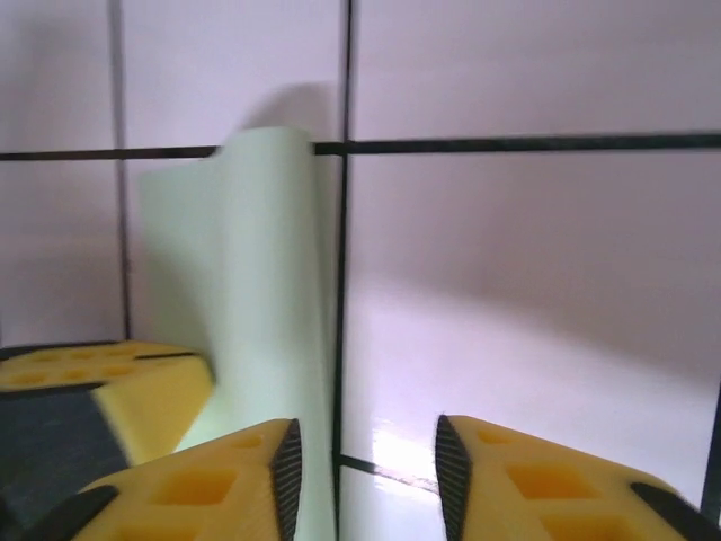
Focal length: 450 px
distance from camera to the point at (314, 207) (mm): 140
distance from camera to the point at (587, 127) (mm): 106
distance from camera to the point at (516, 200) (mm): 115
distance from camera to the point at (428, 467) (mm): 135
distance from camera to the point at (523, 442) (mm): 75
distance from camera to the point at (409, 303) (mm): 131
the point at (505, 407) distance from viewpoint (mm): 123
